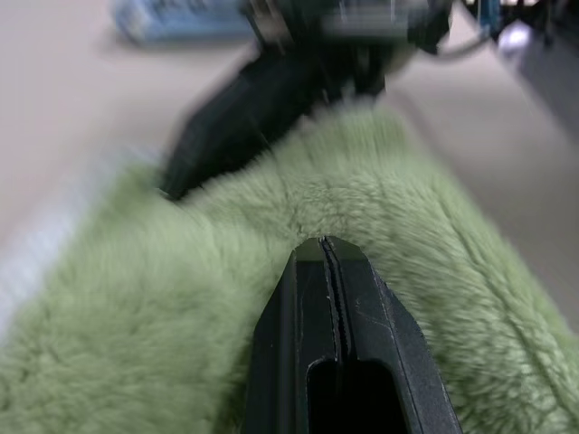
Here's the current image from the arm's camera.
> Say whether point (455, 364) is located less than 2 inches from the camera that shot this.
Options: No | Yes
No
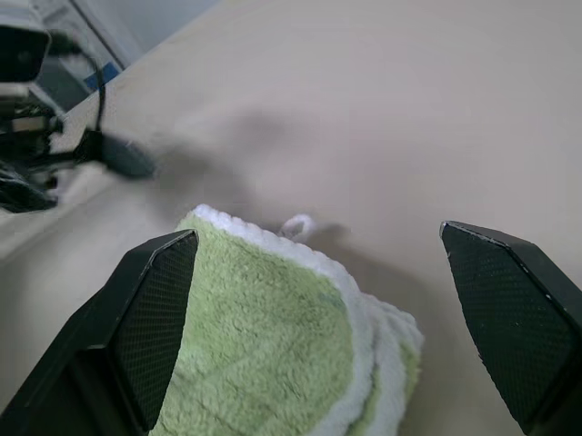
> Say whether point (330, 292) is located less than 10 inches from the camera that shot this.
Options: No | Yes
Yes
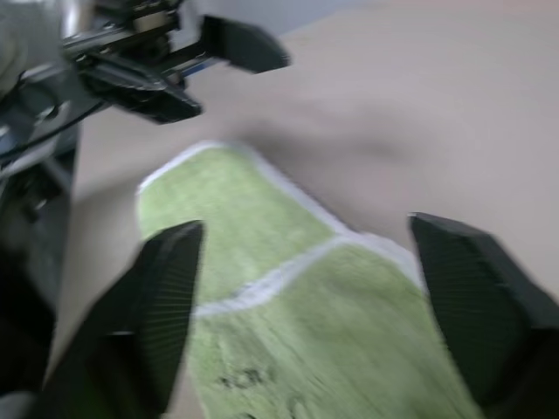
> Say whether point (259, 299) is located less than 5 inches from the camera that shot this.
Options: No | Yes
No
